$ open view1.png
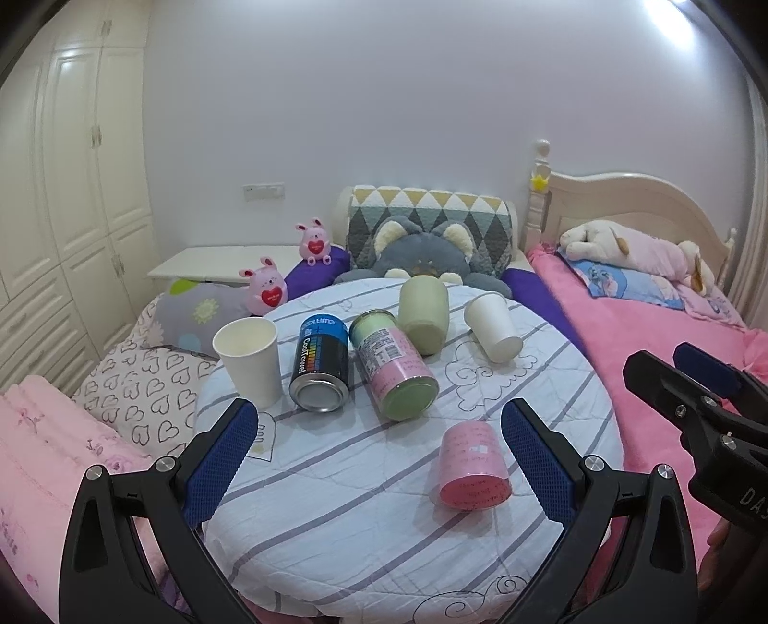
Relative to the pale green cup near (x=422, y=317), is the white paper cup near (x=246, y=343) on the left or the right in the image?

Left.

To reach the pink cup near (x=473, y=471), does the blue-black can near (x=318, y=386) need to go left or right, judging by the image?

Right.

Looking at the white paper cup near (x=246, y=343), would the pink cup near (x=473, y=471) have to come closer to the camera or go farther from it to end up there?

Farther.

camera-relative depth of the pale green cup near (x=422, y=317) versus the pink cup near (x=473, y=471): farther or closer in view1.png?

Farther.

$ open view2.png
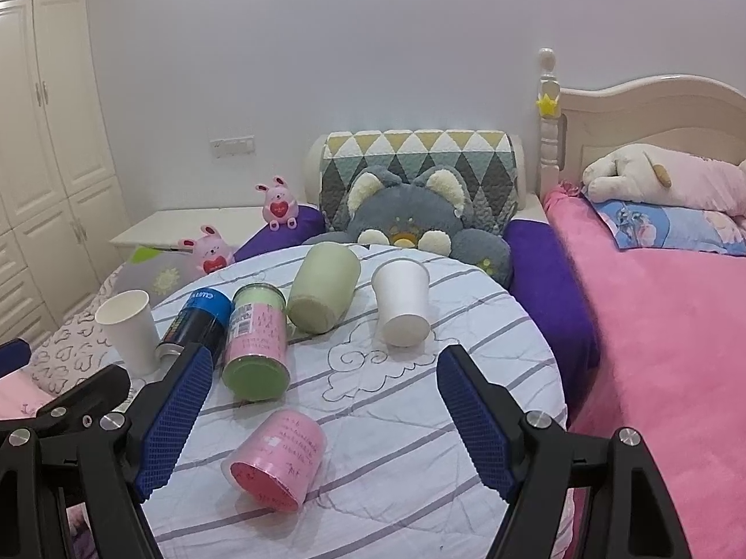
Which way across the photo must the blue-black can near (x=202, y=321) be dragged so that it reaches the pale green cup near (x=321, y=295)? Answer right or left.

Right.

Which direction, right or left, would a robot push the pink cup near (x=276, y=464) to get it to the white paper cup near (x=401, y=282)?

Right.

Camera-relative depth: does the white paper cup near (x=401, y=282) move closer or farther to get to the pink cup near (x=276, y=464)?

Closer.

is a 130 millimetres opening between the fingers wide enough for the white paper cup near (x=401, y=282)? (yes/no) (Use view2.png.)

Yes.

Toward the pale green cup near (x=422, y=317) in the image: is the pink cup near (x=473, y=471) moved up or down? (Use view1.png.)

Up.

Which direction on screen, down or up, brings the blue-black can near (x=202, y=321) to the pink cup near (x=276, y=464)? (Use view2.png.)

Down.

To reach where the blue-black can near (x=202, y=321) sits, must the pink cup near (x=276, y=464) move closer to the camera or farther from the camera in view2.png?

Farther.

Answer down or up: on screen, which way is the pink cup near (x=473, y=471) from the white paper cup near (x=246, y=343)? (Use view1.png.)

Down.

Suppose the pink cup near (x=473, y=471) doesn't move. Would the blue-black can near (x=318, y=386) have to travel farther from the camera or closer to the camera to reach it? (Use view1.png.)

Closer.

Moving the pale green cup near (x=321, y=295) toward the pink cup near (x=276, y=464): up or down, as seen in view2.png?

Down.

